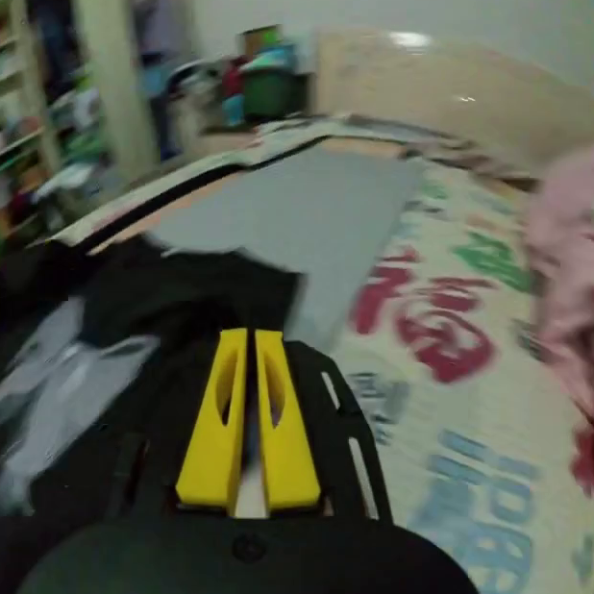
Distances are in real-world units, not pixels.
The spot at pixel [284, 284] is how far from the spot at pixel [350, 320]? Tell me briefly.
Around 15.8 cm.
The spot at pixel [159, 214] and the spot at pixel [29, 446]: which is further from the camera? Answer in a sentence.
The more distant is the spot at pixel [159, 214].
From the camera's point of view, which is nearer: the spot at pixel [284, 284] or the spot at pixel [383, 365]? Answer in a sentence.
It looks like the spot at pixel [383, 365] is nearer.
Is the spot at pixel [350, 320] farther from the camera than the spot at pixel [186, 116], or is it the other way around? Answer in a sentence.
It's the spot at pixel [186, 116].
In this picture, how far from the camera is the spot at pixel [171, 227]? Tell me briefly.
About 82.4 cm.
